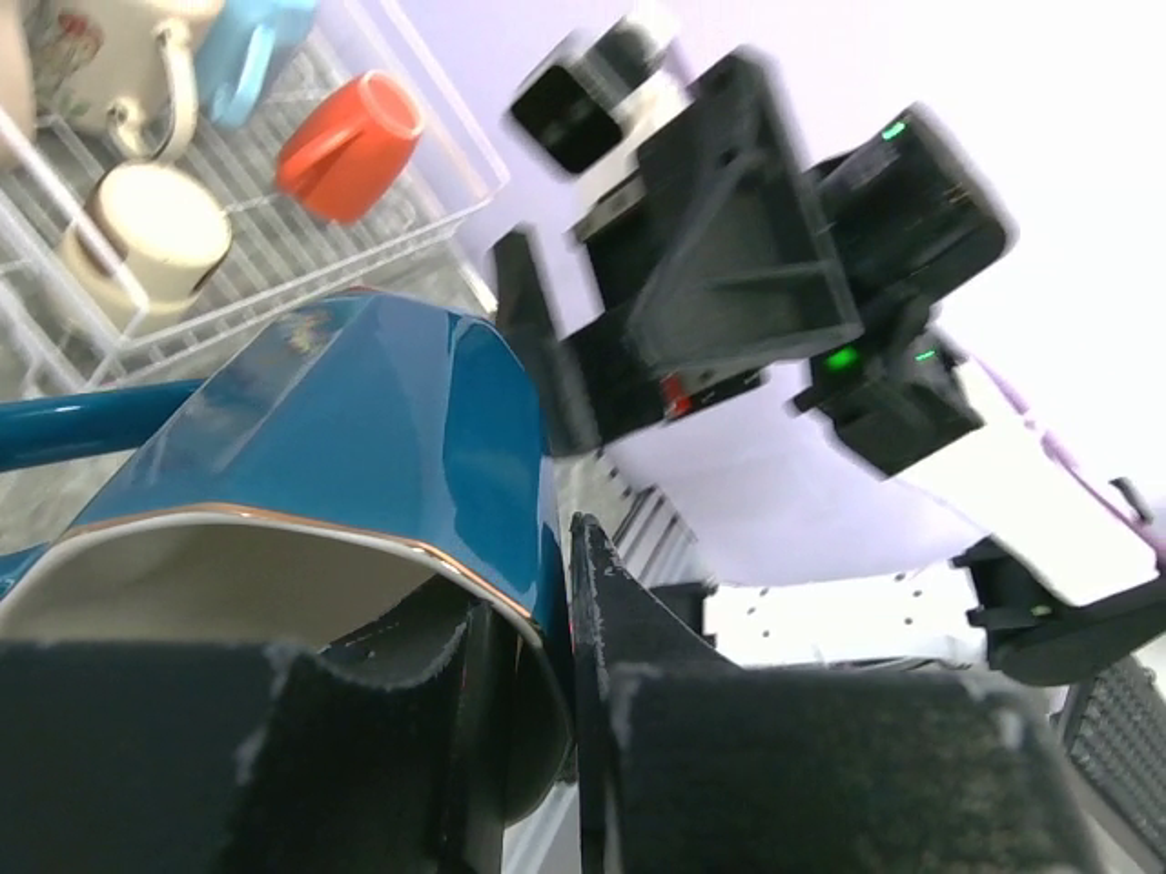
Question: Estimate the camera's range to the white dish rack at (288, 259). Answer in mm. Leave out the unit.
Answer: 604

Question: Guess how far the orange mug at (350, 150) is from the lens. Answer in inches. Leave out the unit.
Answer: 21.5

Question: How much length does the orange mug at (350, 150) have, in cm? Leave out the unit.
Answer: 12.3

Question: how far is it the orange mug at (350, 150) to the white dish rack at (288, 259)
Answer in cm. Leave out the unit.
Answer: 11.5

